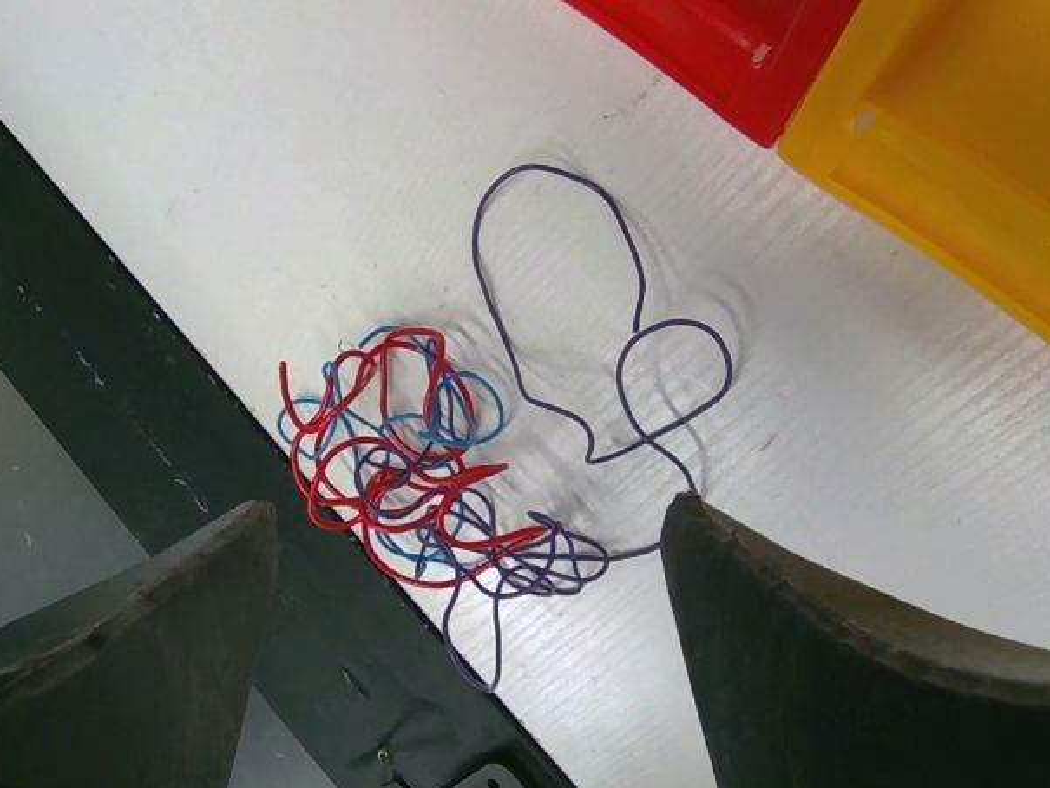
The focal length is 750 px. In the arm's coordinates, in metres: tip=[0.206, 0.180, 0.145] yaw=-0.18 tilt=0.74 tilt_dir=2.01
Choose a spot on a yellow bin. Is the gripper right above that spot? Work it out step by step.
Yellow bin: at (1002, 120)
Where the gripper would land: (649, 375)
Error right in the image ≈ 0.090 m
Error up in the image ≈ 0.078 m
Image right, in the arm's axes = (cos(yaw), sin(yaw)) = (cos(-0.18), sin(-0.18)) = (0.984, -0.179)
Image up, in the arm's axes = (-sin(yaw), cos(yaw)) = (0.179, 0.984)
Move = error right · image right + error up · image up = 0.090 · (0.984, -0.179) + 0.078 · (0.179, 0.984) = (0.103, 0.061) m
Target = tip + move = (0.206, 0.180) + (0.103, 0.061) = (0.309, 0.241) m
Distance to move = √(0.103² + 0.061²) = 0.120 m
Lined up (within 0.02 m)? 0.120 ≥ 0.02, so no
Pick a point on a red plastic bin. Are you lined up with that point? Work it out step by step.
Red plastic bin: at (741, 51)
Where the gripper would land: (649, 375)
Error right in the image ≈ 0.030 m
Error up in the image ≈ 0.094 m
Image right, in the arm's axes = (cos(yaw), sin(yaw)) = (cos(-0.18), sin(-0.18)) = (0.984, -0.179)
Image up, in the arm's axes = (-sin(yaw), cos(yaw)) = (0.179, 0.984)
Move = error right · image right + error up · image up = 0.030 · (0.984, -0.179) + 0.094 · (0.179, 0.984) = (0.046, 0.087) m
Target = tip + move = (0.206, 0.180) + (0.046, 0.087) = (0.252, 0.267) m
Distance to move = √(0.046² + 0.087²) = 0.098 m
Lined up (within 0.02 m)? 0.098 ≥ 0.02, so no
